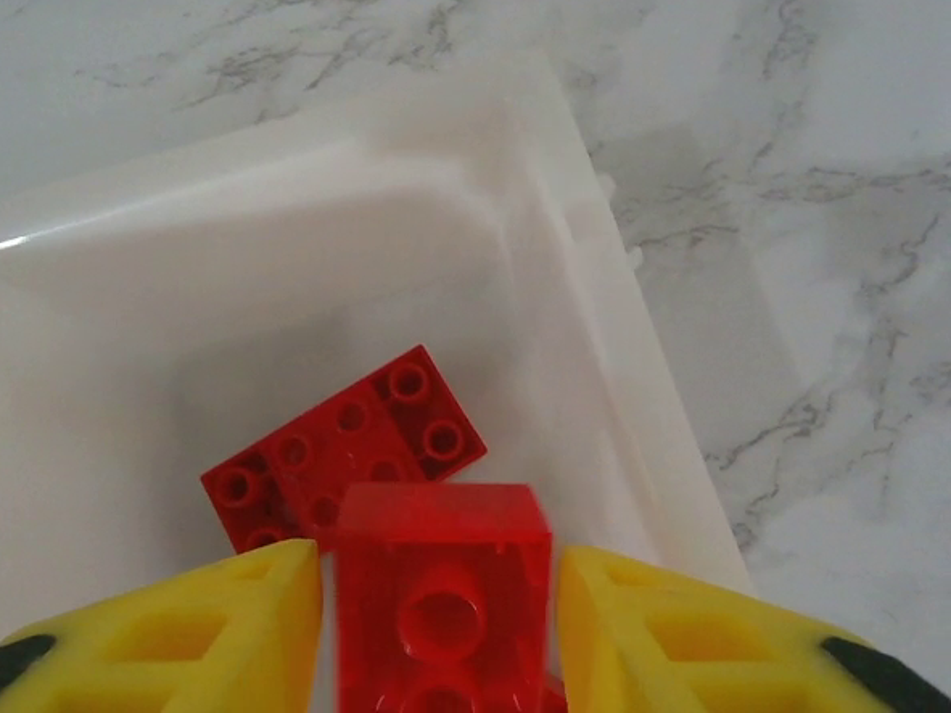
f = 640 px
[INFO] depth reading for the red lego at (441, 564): 9 cm
